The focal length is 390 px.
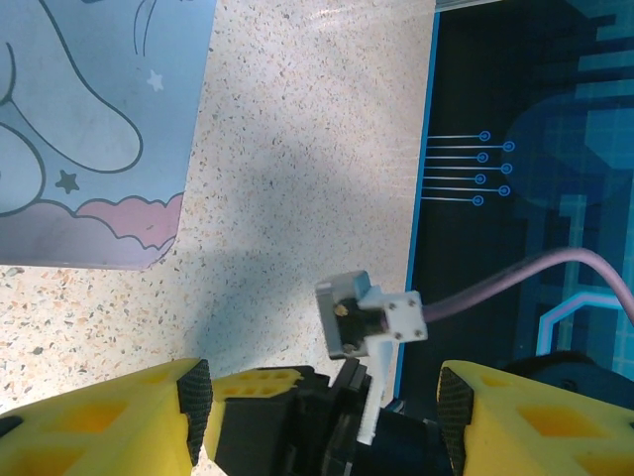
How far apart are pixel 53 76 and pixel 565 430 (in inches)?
5.28

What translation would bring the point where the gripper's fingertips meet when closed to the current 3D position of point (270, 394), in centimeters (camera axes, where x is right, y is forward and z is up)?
(-2.6, 11.4, -5.0)

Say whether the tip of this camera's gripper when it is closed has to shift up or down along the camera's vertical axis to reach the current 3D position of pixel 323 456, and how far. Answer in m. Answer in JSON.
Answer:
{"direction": "down", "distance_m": 0.071}

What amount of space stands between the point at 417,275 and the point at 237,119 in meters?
0.521

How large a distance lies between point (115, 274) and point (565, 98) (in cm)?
68.2

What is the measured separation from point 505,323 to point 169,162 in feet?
2.072

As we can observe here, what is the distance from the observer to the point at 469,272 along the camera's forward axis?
65.6 cm

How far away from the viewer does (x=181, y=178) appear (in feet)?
0.430

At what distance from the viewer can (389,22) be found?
1.567ft

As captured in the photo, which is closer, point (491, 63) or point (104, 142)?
point (104, 142)

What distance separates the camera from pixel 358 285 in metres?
0.196

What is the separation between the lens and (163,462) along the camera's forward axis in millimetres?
70

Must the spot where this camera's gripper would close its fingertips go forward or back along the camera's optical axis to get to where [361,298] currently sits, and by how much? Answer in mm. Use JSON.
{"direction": "forward", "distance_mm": 98}

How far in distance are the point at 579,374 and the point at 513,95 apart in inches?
24.18

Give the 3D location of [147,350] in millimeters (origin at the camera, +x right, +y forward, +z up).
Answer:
(-95, 214, -63)

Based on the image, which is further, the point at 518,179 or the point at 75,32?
the point at 518,179

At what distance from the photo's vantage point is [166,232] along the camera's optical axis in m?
0.128

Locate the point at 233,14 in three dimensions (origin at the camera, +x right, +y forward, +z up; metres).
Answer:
(-0.054, 0.246, 0.144)

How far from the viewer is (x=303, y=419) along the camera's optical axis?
7.59 inches

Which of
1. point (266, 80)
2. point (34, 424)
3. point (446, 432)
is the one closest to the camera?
point (34, 424)

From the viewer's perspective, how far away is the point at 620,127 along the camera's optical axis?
564 millimetres

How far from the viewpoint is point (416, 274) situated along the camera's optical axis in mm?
700

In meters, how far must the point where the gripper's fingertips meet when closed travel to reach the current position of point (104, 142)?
0.087

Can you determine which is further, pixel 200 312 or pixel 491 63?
pixel 491 63

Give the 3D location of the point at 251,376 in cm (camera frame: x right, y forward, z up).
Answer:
(-4.1, 24.0, -8.6)

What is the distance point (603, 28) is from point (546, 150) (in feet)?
0.635

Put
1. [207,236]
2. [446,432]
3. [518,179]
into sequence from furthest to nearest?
[518,179]
[207,236]
[446,432]
